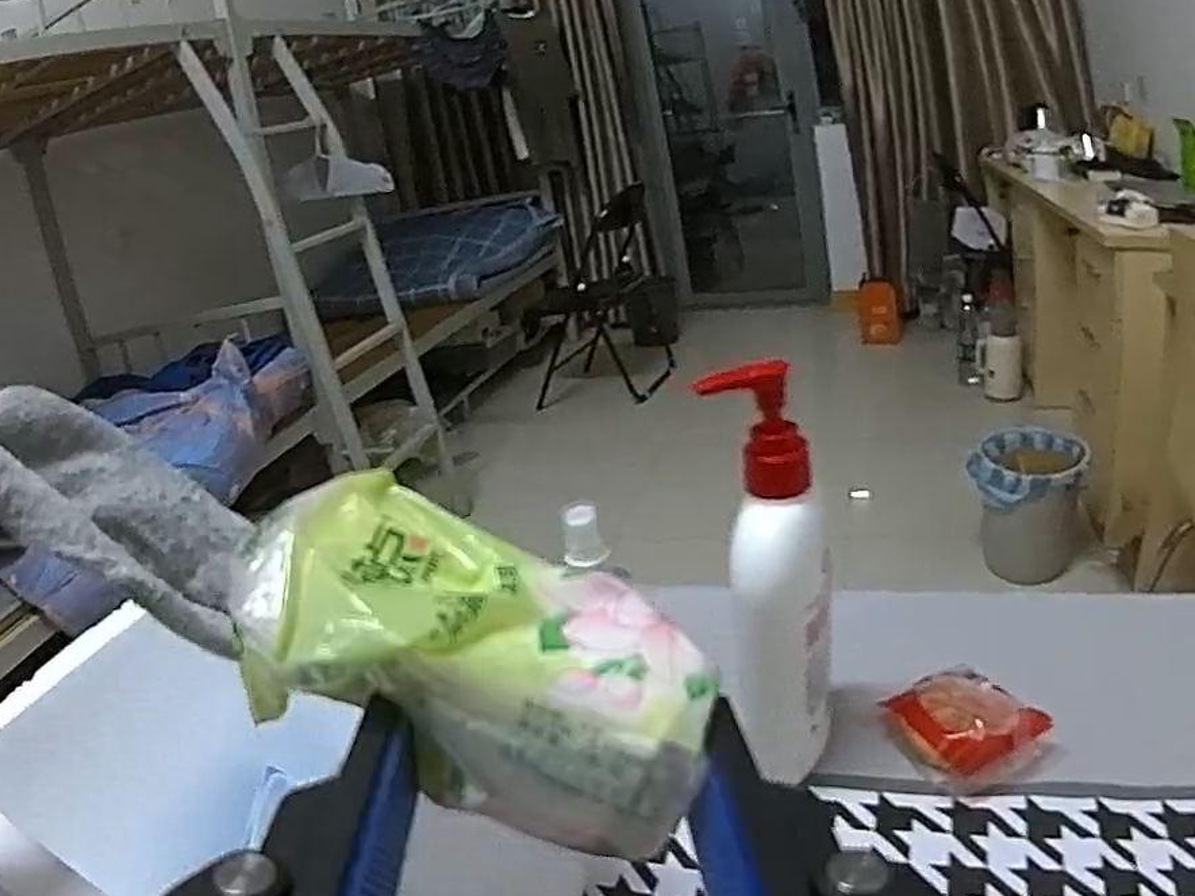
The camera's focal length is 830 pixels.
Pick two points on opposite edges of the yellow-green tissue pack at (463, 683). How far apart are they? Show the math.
Real size ≈ 3.6 cm
Opposite edges: (421, 778), (523, 552)
Size in the image = sqrt((523 - 421)^2 + (778 - 552)^2) = 248 px
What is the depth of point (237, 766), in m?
0.34
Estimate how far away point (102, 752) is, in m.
0.28
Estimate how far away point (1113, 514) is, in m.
1.53
